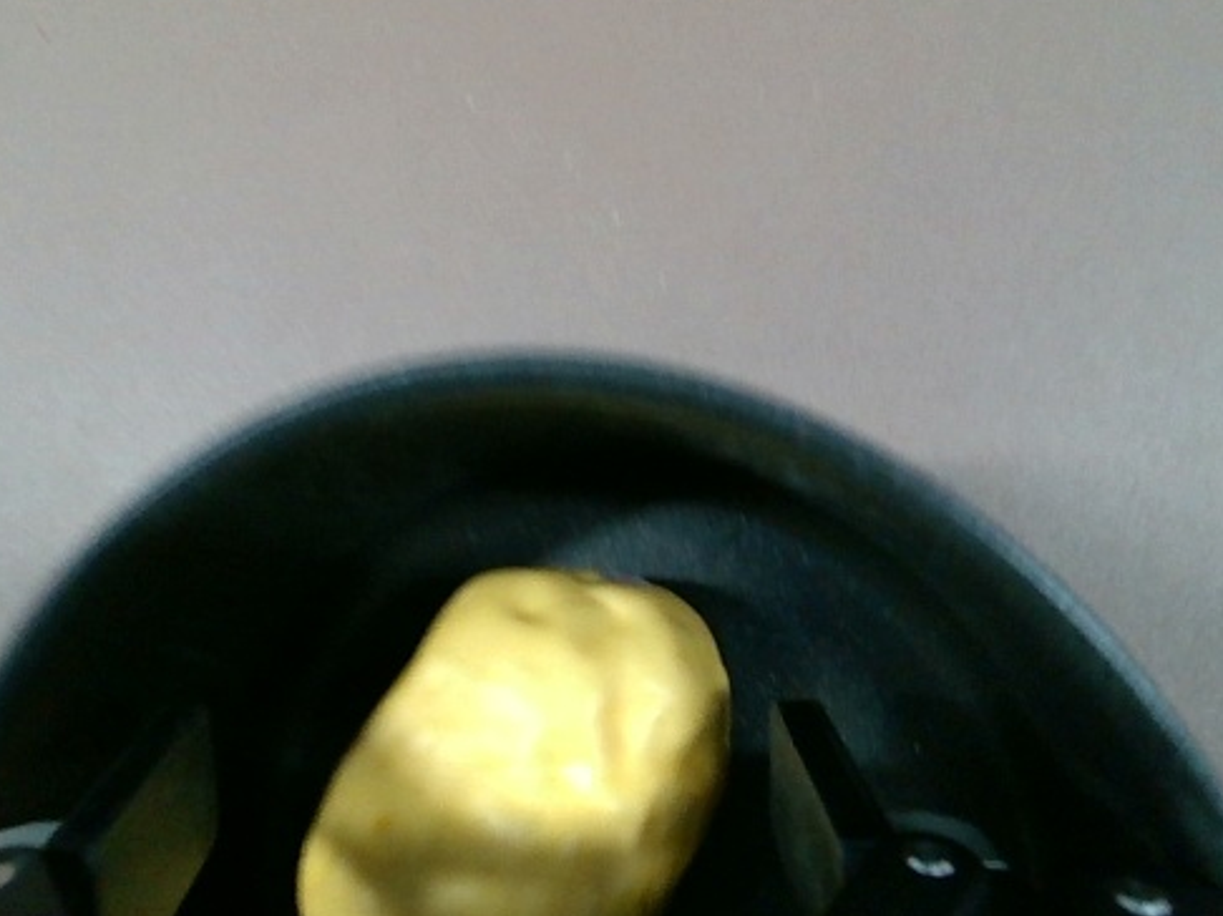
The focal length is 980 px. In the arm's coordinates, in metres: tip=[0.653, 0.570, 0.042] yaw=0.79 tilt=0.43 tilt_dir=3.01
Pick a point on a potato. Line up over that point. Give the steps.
Potato: pixel (514, 781)
Spot straight below the gripper: (492, 723)
Gap right in the image ~ 0.007 m
Gap up in the image ~ -0.007 m
Image right, in the arm's axes = (cos(yaw), sin(yaw)) = (cos(0.79), sin(0.79)) = (0.704, 0.710)
Image up, in the arm's axes = (-sin(yaw), cos(yaw)) = (-0.710, 0.704)
Move = gap right * image right + gap up * image up = 0.007 * (0.704, 0.710) + (-0.007) * (-0.710, 0.704) = (0.010, 0.000) m
Goal = tip + move = (0.653, 0.570) + (0.010, 0.000) = (0.663, 0.570) m
Distance to move = sqrt(0.010**2 + 0.000**2) = 0.010 m
Lined up to begin with (within 0.02 m)? 0.010 < 0.02, so yes
